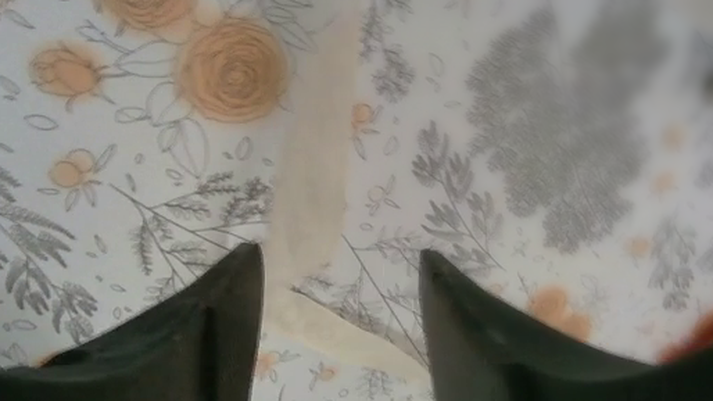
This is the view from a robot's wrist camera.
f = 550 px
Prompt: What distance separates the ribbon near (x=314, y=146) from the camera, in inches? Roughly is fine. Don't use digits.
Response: nine inches

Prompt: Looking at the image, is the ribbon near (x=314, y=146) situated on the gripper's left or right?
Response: left

